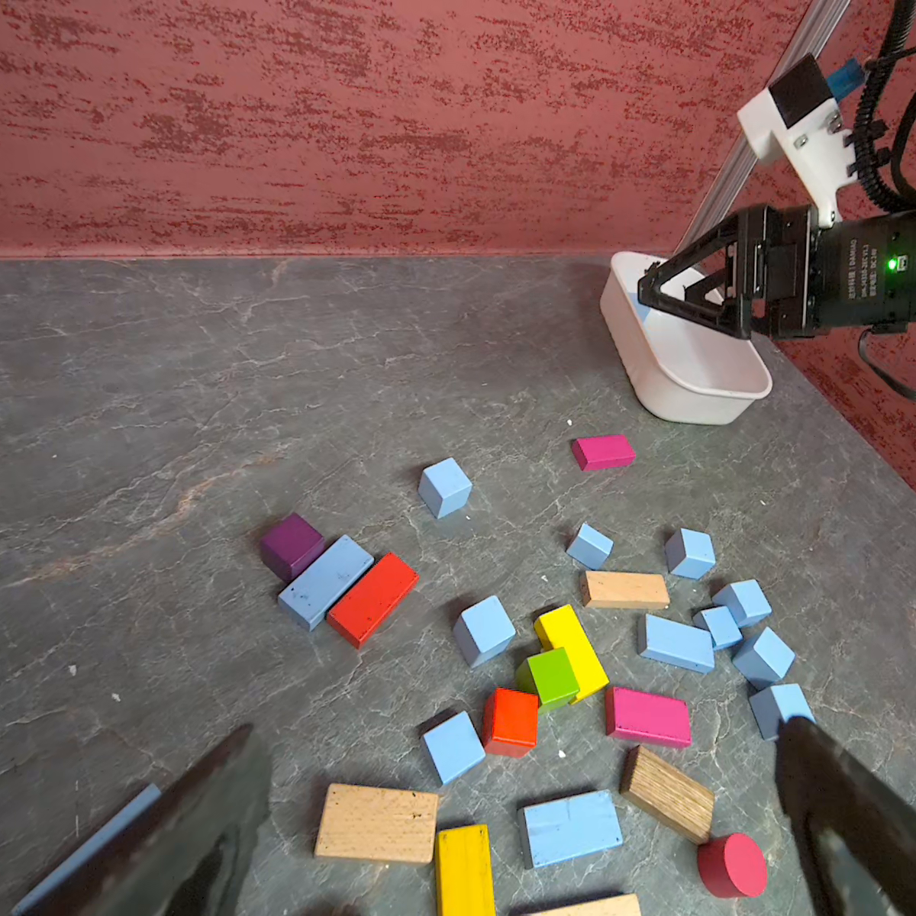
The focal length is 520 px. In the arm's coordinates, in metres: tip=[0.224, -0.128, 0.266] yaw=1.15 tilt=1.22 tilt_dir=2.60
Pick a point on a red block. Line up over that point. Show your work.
Red block: pixel (388, 580)
Where the gripper would land: (376, 877)
Error right in the picture ≈ -0.021 m (measured in the arm's xy plane; from this camera angle, the point appears right of the landing spot)
Error up in the picture ≈ 0.157 m
Picture right, in the arm's axes = (cos(yaw), sin(yaw)) = (cos(1.15), sin(1.15)) = (0.408, 0.913)
Picture up, in the arm's axes = (-sin(yaw), cos(yaw)) = (-0.913, 0.408)
Move = error right × picture right + error up × picture up = -0.021 × (0.408, 0.913) + 0.157 × (-0.913, 0.408) = (-0.152, 0.045) m
Goal = tip + move = (0.224, -0.128) + (-0.152, 0.045) = (0.072, -0.083) m
Distance to move = √((-0.152)² + 0.045²) = 0.159 m
Lined up before the move (within 0.02 m)? 0.159 ≥ 0.02, so no
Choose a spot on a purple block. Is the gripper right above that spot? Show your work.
Purple block: pixel (292, 545)
Where the gripper would land: (376, 877)
Error right in the picture ≈ -0.088 m
Error up in the picture ≈ 0.162 m
Picture right, in the arm's axes = (cos(yaw), sin(yaw)) = (cos(1.15), sin(1.15)) = (0.408, 0.913)
Picture up, in the arm's axes = (-sin(yaw), cos(yaw)) = (-0.913, 0.408)
Move = error right × picture right + error up × picture up = -0.088 × (0.408, 0.913) + 0.162 × (-0.913, 0.408) = (-0.184, -0.014) m
Goal = tip + move = (0.224, -0.128) + (-0.184, -0.014) = (0.040, -0.142) m
Distance to move = √((-0.184)² + (-0.014)²) = 0.185 m
Lined up (within 0.02 m)? 0.185 ≥ 0.02, so no
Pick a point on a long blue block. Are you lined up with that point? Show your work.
Long blue block: pixel (674, 643)
Where the gripper would land: (376, 877)
Error right in the picture ≈ 0.207 m
Error up in the picture ≈ 0.141 m
Picture right, in the arm's axes = (cos(yaw), sin(yaw)) = (cos(1.15), sin(1.15)) = (0.408, 0.913)
Picture up, in the arm's axes = (-sin(yaw), cos(yaw)) = (-0.913, 0.408)
Move = error right × picture right + error up × picture up = 0.207 × (0.408, 0.913) + 0.141 × (-0.913, 0.408) = (-0.044, 0.247) m
Goal = tip + move = (0.224, -0.128) + (-0.044, 0.247) = (0.180, 0.119) m
Distance to move = √((-0.044)² + 0.247²) = 0.251 m
Lined up (within 0.02 m)? 0.251 ≥ 0.02, so no
